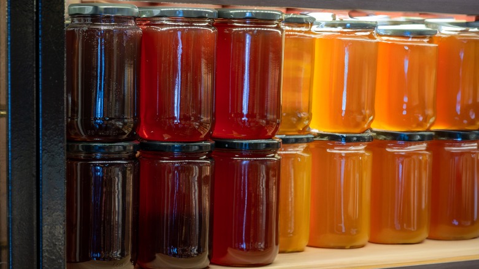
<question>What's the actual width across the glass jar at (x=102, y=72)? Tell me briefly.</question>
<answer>Best guess: 0.08 m.</answer>
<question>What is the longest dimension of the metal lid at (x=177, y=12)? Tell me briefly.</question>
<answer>close to 0.09 m</answer>
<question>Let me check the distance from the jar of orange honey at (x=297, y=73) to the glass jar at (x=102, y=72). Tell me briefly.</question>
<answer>About 0.26 m.</answer>
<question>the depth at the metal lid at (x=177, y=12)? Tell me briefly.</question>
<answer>Maybe 1.22 m.</answer>
